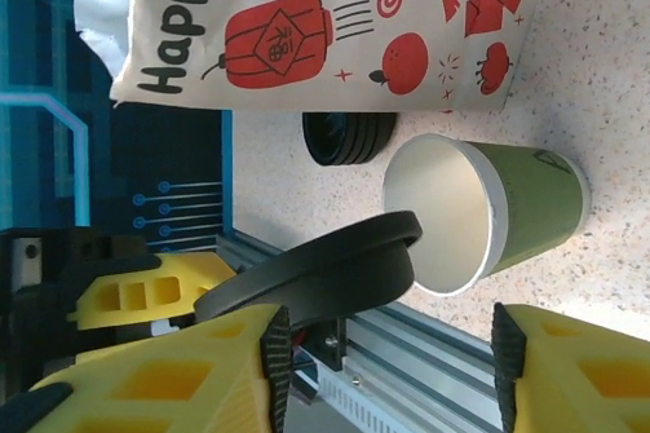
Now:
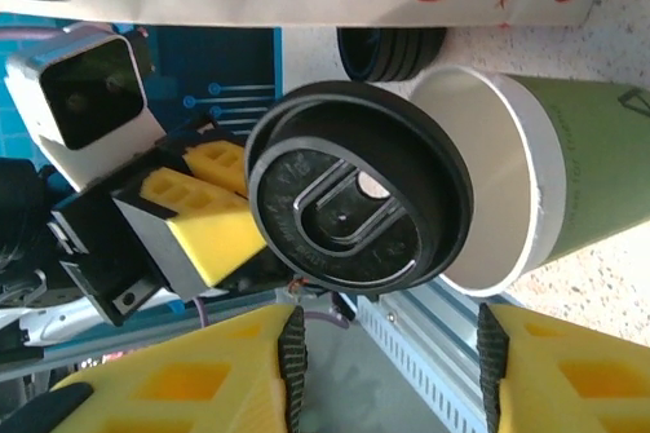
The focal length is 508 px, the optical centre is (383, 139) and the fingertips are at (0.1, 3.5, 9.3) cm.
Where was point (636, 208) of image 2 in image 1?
[552, 228]
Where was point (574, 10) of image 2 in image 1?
[495, 100]
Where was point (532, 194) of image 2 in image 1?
[488, 211]
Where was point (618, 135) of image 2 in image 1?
[536, 176]
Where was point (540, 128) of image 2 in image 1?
[488, 170]
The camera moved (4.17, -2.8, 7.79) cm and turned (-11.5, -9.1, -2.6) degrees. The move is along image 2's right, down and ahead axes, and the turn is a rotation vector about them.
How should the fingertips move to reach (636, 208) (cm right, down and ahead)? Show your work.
In image 1: (552, 228)
Lens distortion: small
With the camera's turn undone = (552, 228) rotated by (11.5, 9.1, 2.6) degrees = (642, 137)
Disparity in y = 137 − 208 = -71 px
Pixels from centre = 137 − 139 = -2 px
Depth = (focal length × move down − pixels from centre × move ahead) / disparity = (508 × (-2.8) − (-2) × 7.79) / (-71) = (-1422.4 − (-15.58)) / (-71) = -1406.82 / (-71) = 19.8 cm
Right of the camera = (x − centre x) × depth / focal length = (636 − 383) × 19.8 / 508 = 9.9 cm
Down from the camera = (y − centre y) × depth / focal length = (208 − 139) × 19.8 / 508 = 2.7 cm
From the fingertips = (right, down, depth) − fingertips = (9.9, 2.7, 19.8) − (0.1, 3.5, 9.3) = (9.8, -0.8, 10.5) cm
Is that point where the fingertips would close? no
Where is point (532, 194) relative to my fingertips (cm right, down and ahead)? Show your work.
In image 1: (488, 211)
Lens distortion: small
With the camera's turn undone = (488, 211) rotated by (11.5, 9.1, 2.6) degrees = (573, 116)
Disparity in y = 116 − 194 = -78 px
Pixels from centre = 116 − 139 = -23 px
Depth = (focal length × move down − pixels from centre × move ahead) / disparity = (508 × (-2.8) − (-23) × 7.79) / (-78) = (-1422.4 − (-179.17)) / (-78) = -1243.23 / (-78) = 15.9 cm
Right of the camera = (x − centre x) × depth / focal length = (532 − 383) × 15.9 / 508 = 4.7 cm
Down from the camera = (y − centre y) × depth / focal length = (194 − 139) × 15.9 / 508 = 1.7 cm
From the fingertips = (right, down, depth) − fingertips = (4.7, 1.7, 15.9) − (0.1, 3.5, 9.3) = (4.6, -1.8, 6.6) cm
Is that point where the fingertips would close? no
